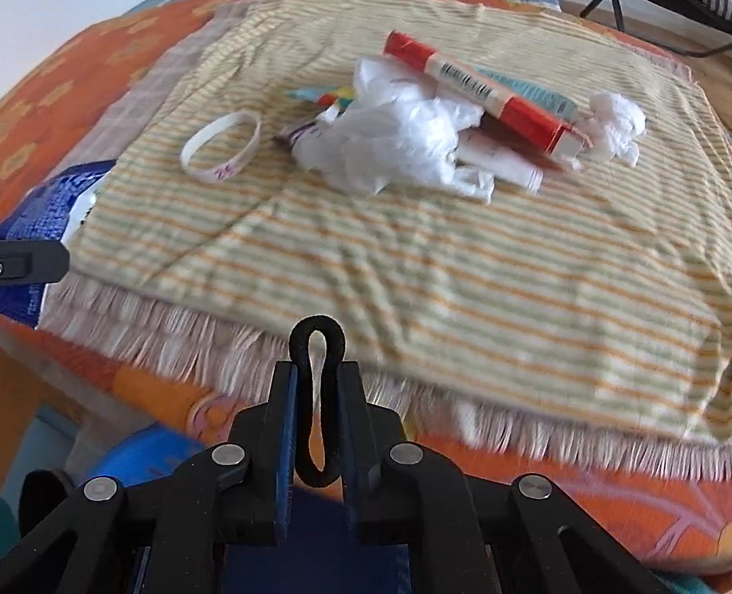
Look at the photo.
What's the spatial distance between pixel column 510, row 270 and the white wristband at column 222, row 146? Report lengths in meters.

0.221

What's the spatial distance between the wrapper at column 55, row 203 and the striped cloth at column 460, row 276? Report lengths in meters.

0.207

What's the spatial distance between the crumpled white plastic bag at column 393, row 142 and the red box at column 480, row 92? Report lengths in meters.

0.083

